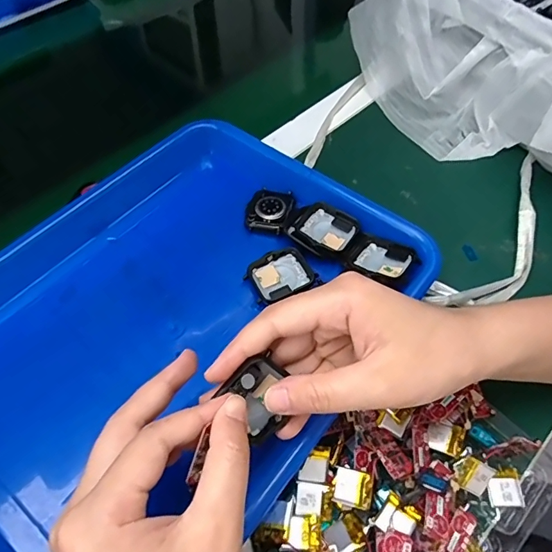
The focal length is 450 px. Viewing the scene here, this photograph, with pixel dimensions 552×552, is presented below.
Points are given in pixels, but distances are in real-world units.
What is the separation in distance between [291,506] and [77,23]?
0.703m

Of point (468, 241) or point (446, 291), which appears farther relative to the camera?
point (468, 241)

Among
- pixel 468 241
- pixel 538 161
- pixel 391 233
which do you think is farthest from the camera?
pixel 538 161

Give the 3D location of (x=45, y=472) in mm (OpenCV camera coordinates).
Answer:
(-134, 114, 260)

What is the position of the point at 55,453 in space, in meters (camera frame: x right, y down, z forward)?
(-0.132, 0.106, 0.267)

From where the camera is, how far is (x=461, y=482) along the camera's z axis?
0.257 m

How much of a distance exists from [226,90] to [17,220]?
1.212 m

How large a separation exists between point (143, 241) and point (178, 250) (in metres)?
0.031

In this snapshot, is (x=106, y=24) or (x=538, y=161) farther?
(x=106, y=24)

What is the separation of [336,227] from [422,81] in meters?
0.198

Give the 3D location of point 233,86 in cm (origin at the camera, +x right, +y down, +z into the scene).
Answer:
(-18.9, -83.9, 197.7)

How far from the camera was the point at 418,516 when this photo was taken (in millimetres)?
237

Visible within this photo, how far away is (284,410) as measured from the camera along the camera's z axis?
0.706 ft

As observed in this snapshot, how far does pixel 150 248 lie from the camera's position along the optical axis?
350mm

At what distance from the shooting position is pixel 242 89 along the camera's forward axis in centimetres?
193.4

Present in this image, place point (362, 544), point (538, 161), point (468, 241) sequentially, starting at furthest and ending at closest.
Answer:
point (538, 161) → point (468, 241) → point (362, 544)

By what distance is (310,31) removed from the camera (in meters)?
0.959

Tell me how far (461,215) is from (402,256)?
0.096 metres

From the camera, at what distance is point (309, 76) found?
1.057 meters

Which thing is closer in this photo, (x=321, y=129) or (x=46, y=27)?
(x=321, y=129)

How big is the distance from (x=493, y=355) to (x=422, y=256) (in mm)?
109

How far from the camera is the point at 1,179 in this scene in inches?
42.11

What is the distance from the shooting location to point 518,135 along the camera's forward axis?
16.04 inches
